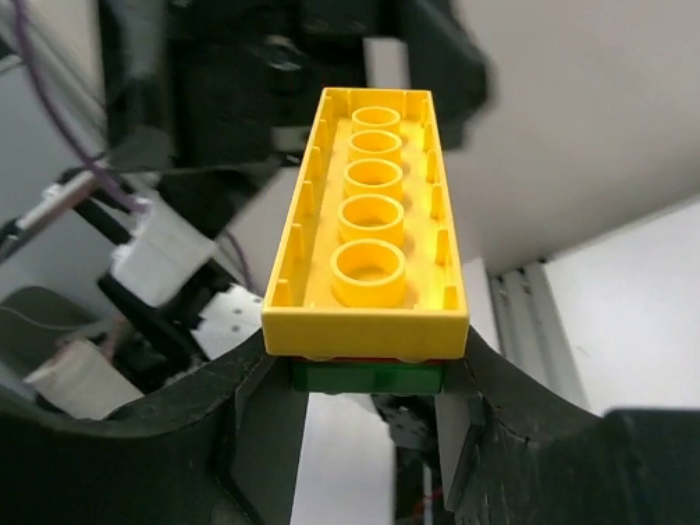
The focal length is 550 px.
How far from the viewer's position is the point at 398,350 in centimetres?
8.8

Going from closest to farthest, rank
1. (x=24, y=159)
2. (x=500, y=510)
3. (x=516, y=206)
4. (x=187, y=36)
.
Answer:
(x=500, y=510)
(x=187, y=36)
(x=516, y=206)
(x=24, y=159)

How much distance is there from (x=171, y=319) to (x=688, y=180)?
1.972 feet

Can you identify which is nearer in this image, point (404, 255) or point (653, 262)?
point (404, 255)

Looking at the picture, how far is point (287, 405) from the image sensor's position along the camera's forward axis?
0.116 meters

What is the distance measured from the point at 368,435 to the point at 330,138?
20.42 inches

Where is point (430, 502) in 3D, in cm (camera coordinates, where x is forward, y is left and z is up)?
(49.0, -7.3, -21.4)

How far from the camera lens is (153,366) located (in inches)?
103.87

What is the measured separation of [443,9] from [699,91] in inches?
21.33

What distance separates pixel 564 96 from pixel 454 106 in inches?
19.45

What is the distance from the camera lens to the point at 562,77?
0.580 metres

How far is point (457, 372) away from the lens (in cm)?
9.7

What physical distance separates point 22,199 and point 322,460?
2194 mm

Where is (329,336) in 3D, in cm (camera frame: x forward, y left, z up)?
(8.8, 0.3, -1.2)

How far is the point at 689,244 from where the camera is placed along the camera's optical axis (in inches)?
21.41

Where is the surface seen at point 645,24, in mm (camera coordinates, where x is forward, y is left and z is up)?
(540, -311, 251)

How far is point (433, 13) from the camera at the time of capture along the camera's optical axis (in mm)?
175

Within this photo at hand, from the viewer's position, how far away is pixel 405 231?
105 millimetres

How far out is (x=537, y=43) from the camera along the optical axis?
0.565m

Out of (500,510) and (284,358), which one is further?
(284,358)

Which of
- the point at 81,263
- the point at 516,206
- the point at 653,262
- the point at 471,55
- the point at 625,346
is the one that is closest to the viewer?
the point at 471,55
